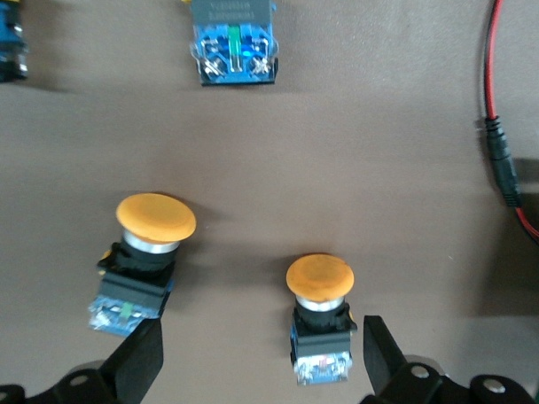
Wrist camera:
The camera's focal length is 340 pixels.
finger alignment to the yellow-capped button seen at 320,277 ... Right: 29 millimeters and up: 13 millimeters
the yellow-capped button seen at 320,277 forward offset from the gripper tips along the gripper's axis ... 32 millimeters
